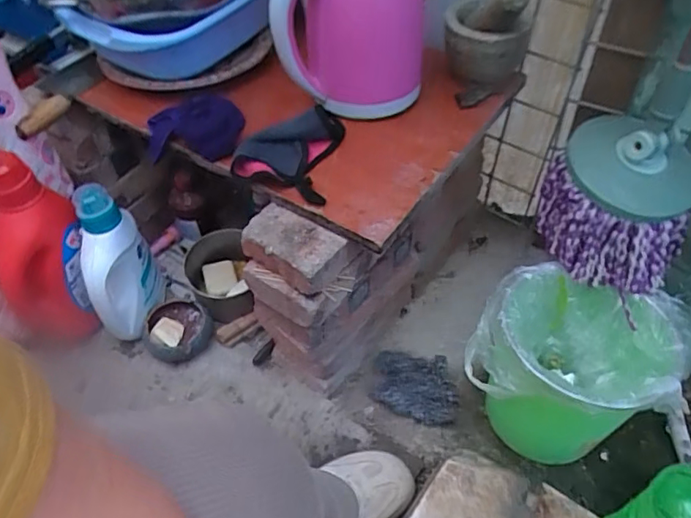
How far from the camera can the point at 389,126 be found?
2.386 ft

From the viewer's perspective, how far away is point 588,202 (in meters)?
0.647

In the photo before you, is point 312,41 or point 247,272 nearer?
point 247,272

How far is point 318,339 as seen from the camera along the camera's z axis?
0.698 metres

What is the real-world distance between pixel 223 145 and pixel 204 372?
36.9cm

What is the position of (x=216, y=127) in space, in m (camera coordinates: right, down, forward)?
(-0.159, -0.161, 0.678)

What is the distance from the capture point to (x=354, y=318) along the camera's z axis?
2.517ft

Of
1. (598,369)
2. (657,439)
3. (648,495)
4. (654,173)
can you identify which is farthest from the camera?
(657,439)

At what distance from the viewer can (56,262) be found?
2.602 feet

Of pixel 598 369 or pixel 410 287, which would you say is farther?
pixel 410 287

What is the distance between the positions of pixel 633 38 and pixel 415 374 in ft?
1.765

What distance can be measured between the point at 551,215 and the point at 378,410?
1.219 feet

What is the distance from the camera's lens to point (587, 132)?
68.2 centimetres

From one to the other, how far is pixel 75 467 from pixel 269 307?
493 millimetres

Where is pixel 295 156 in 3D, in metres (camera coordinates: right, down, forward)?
(-0.061, -0.124, 0.669)

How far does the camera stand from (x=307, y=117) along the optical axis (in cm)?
68.1

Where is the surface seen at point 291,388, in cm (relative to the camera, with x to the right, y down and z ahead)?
(-8.1, 19.7, 83.5)

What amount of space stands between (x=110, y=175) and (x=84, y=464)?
79.7 cm

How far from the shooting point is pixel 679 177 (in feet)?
2.033

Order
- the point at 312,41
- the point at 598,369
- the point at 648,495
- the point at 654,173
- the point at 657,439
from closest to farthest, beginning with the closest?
the point at 648,495
the point at 654,173
the point at 598,369
the point at 657,439
the point at 312,41

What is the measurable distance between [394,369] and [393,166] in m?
0.329

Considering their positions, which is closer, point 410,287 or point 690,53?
point 690,53

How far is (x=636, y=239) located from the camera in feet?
2.131
